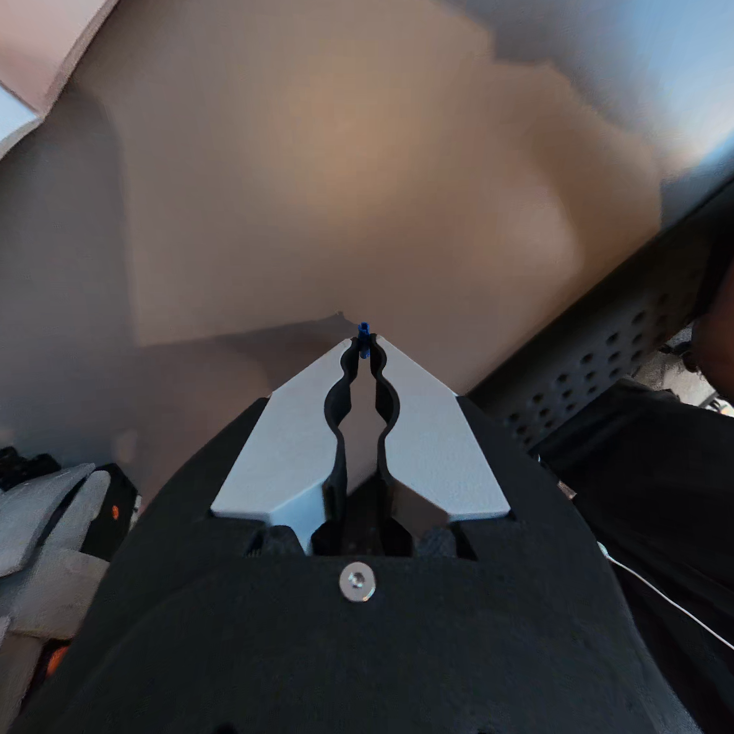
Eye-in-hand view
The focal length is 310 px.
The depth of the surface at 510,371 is 21.3 cm.
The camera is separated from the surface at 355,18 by 9.7 cm.
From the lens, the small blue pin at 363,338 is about 13.6 cm away.
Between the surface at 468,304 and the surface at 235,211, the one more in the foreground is the surface at 235,211.
